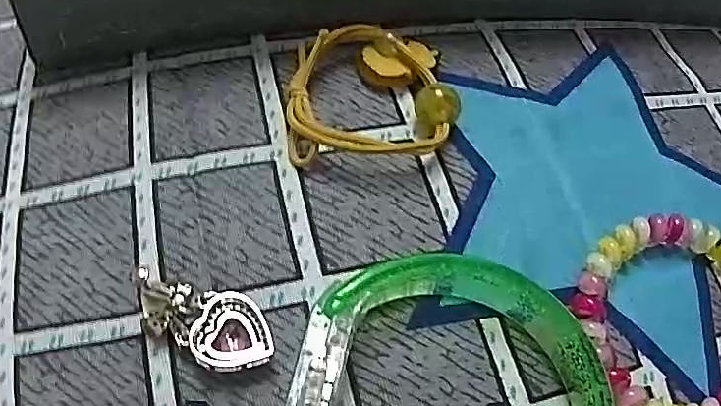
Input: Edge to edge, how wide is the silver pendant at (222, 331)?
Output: 1.6 cm.
